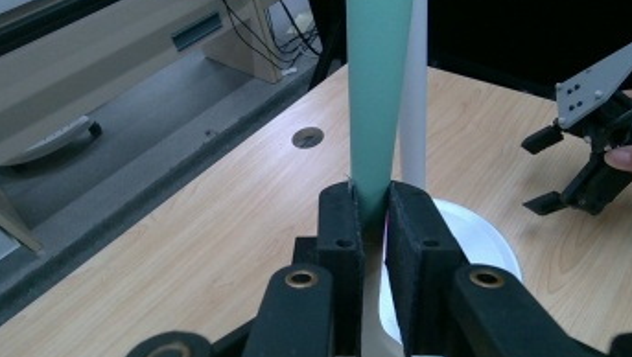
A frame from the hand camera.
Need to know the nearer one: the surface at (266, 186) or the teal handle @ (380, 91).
the teal handle @ (380, 91)

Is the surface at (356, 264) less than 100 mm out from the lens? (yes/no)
yes

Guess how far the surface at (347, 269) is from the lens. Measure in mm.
approx. 75 mm

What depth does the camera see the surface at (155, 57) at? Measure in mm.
approx. 1447 mm

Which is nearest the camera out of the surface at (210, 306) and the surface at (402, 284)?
the surface at (402, 284)

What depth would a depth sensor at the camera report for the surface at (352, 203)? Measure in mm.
approx. 95 mm

